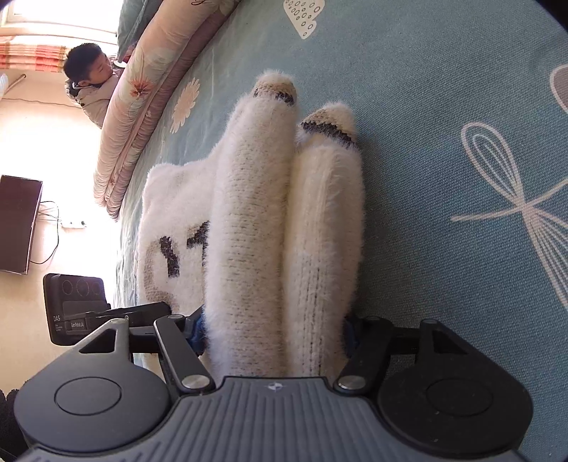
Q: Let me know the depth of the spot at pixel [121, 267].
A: approximately 915 millimeters
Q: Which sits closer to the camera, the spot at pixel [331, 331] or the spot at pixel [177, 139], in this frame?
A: the spot at pixel [331, 331]
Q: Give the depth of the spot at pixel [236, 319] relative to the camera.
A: approximately 95 millimeters
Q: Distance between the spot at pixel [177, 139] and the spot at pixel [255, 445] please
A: approximately 572 millimeters
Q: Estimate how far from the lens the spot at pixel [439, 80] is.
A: approximately 121 millimeters
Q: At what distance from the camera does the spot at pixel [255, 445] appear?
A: approximately 38 millimeters
